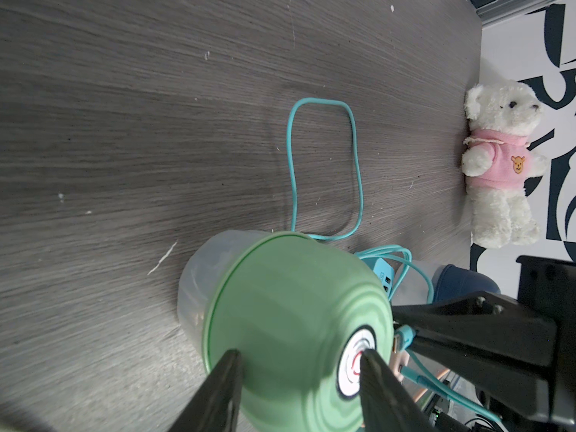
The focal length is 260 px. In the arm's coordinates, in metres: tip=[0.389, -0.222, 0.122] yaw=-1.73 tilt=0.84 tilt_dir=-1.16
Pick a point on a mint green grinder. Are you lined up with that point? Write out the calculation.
Mint green grinder: pixel (296, 305)
Going straight down, the gripper lands at: (297, 364)
Error right in the image ≈ -0.006 m
Error up in the image ≈ 0.024 m
Image right, in the arm's axes = (cos(yaw), sin(yaw)) = (cos(-1.73), sin(-1.73)) = (-0.159, -0.987)
Image up, in the arm's axes = (-sin(yaw), cos(yaw)) = (0.987, -0.159)
Move = error right × image right + error up × image up = -0.006 × (-0.159, -0.987) + 0.024 × (0.987, -0.159) = (0.025, 0.002) m
Goal = tip + move = (0.389, -0.222) + (0.025, 0.002) = (0.414, -0.220) m
Distance to move = √(0.025² + 0.002²) = 0.025 m
Lined up (within 0.02 m)? 0.025 ≥ 0.02, so no
